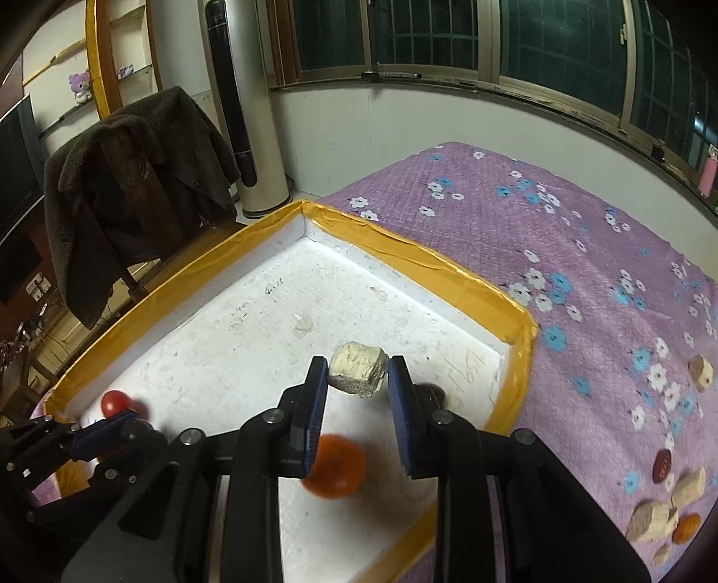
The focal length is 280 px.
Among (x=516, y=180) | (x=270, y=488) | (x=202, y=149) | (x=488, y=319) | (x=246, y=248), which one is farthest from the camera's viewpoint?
(x=202, y=149)

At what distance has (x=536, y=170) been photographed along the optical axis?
378mm

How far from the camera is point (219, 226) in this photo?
0.822 m

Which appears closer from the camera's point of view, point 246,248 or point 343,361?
point 343,361

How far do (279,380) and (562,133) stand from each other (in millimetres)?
1160

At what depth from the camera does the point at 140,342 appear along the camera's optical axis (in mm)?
167

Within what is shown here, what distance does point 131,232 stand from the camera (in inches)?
23.58

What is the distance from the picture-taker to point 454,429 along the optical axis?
70mm

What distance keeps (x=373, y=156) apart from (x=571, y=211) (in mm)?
1223

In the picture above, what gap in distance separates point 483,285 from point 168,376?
229mm

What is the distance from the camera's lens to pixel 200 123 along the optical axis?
24.45 inches

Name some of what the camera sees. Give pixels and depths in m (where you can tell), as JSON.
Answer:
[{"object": "pale beige fruit chunk", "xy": [357, 369], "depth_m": 0.112}, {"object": "purple flowered cloth", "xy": [584, 269], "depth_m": 0.206}, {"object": "small orange fruit", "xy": [687, 528]}, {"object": "small dark red fruit", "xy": [661, 464]}]

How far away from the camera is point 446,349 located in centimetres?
17.5

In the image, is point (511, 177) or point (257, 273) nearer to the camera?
point (257, 273)

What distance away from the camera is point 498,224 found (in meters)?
0.279

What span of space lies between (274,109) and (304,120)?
303 mm

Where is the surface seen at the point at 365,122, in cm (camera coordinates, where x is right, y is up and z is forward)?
(4.7, 89.0, 121.6)

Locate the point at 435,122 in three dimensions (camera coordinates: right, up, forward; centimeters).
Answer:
(35.1, 76.0, 100.0)
